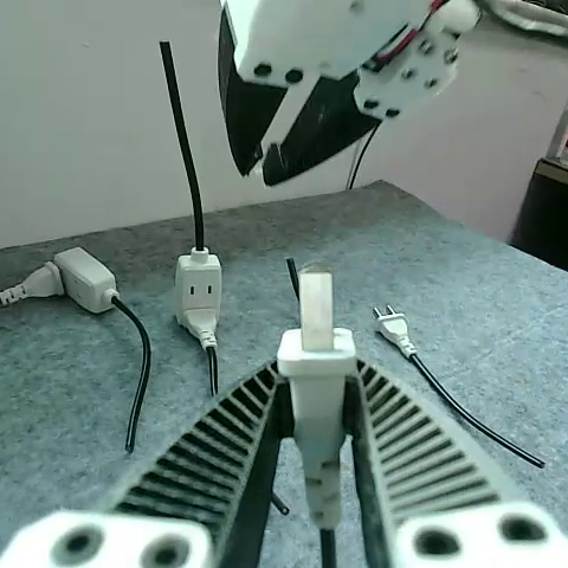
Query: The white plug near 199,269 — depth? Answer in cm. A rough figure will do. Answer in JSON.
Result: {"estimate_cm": 36}
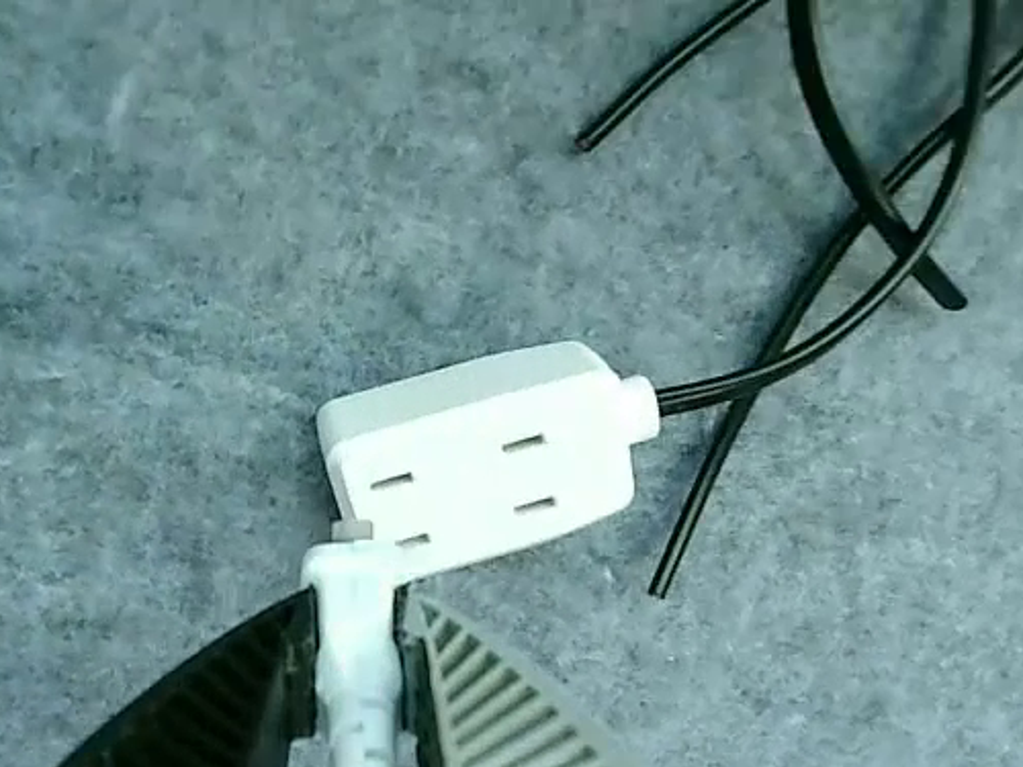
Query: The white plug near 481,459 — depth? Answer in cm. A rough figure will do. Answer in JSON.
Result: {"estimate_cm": 15}
